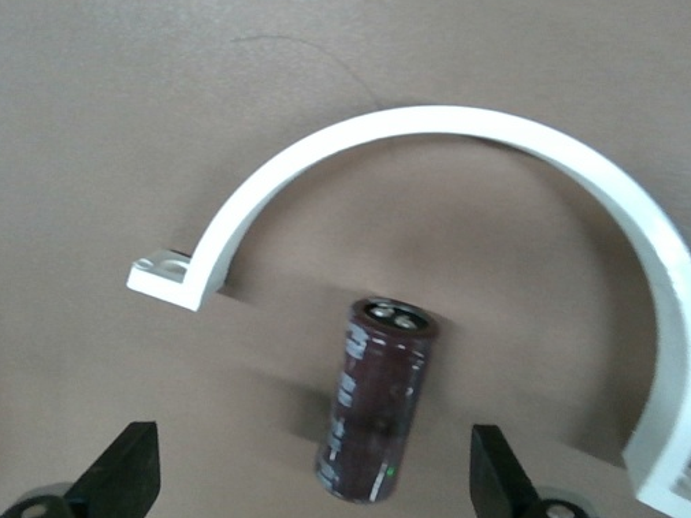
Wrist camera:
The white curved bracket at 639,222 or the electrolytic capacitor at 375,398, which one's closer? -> the white curved bracket
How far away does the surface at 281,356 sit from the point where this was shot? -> about 19.4 centimeters
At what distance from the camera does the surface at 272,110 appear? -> about 17.2 centimeters
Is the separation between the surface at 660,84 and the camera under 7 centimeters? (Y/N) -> N
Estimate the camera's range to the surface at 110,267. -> about 19.6 centimeters
